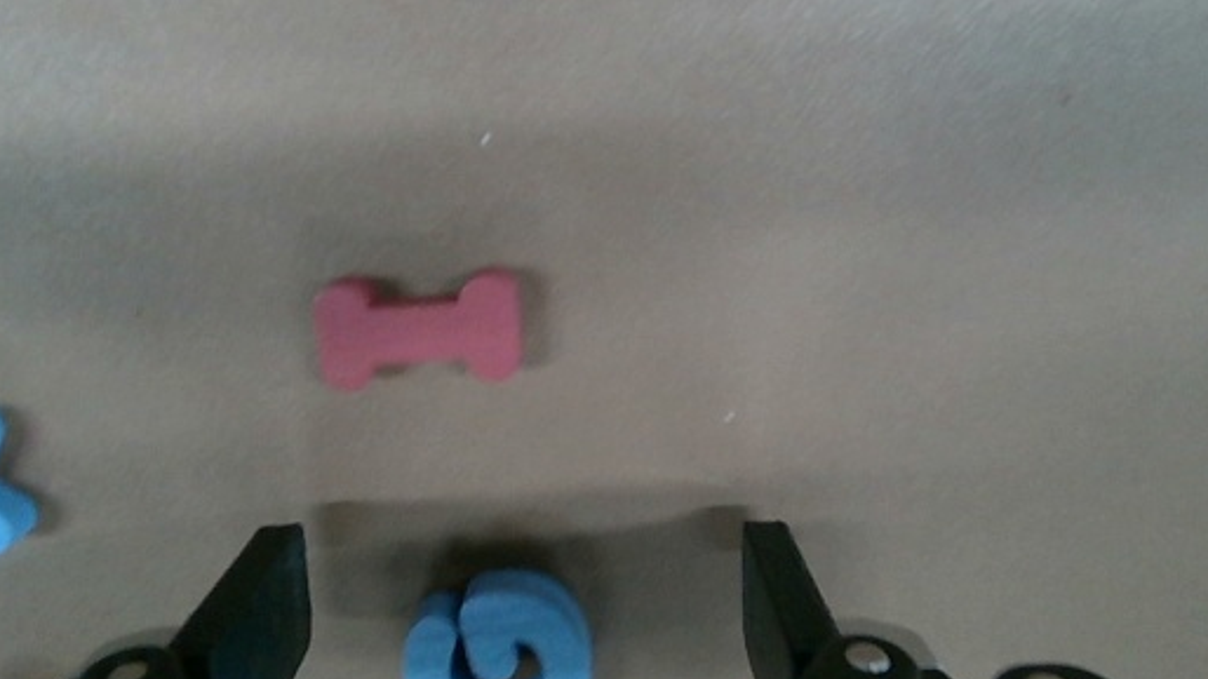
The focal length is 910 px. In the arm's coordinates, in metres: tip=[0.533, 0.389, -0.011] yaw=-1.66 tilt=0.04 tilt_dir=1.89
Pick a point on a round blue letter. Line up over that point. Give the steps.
Round blue letter: pixel (499, 670)
Going straight down, the gripper lands at: (523, 555)
Gap right in the image ≈ -0.004 m
Gap up in the image ≈ -0.013 m
Image right, in the arm's axes = (cos(yaw), sin(yaw)) = (cos(-1.66), sin(-1.66)) = (-0.089, -0.996)
Image up, in the arm's axes = (-sin(yaw), cos(yaw)) = (0.996, -0.089)
Move = gap right × image right + gap up × image up = -0.004 × (-0.089, -0.996) + (-0.013) × (0.996, -0.089) = (-0.013, 0.005) m
Target = tip + move = (0.533, 0.389) + (-0.013, 0.005) = (0.520, 0.394) m
Length of the move = √((-0.013)² + 0.005²) = 0.014 m
Lined up before the move (within 0.02 m)? 0.014 < 0.02, so yes
